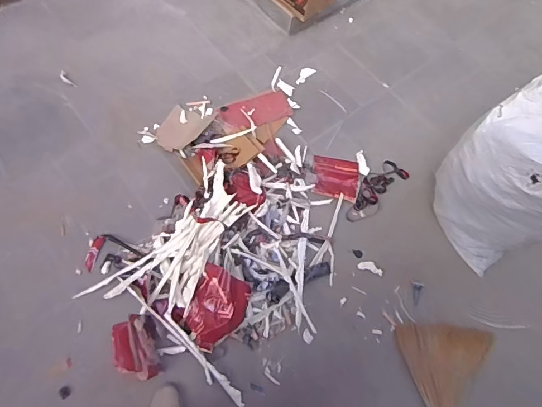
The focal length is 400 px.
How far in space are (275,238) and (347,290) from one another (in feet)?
1.163

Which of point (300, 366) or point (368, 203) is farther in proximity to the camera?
point (368, 203)

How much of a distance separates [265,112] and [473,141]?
0.904m

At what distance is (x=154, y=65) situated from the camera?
1989 millimetres

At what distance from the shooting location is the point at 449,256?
70.94 inches

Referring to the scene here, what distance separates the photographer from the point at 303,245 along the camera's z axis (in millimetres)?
1662

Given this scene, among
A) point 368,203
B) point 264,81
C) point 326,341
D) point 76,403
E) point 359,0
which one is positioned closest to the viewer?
point 76,403

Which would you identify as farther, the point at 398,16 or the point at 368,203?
the point at 398,16

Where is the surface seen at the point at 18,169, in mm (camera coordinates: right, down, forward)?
(-1117, -150, 1705)

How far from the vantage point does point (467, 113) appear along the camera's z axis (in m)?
1.861

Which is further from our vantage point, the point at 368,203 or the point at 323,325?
the point at 368,203

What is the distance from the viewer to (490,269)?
1733 mm

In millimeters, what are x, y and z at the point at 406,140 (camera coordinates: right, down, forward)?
(649, -305, 1922)

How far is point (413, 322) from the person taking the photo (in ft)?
5.347

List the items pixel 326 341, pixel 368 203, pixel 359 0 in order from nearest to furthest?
pixel 326 341, pixel 368 203, pixel 359 0

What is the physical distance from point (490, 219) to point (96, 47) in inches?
78.03

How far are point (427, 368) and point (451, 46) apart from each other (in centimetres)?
167.6

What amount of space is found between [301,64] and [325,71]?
0.436 feet

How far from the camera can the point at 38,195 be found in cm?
165.4

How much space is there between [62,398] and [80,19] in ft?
5.806

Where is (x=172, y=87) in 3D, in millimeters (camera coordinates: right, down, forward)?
(-498, -584, 1945)

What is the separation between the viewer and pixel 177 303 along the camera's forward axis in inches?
57.22

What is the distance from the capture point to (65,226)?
158.5 cm
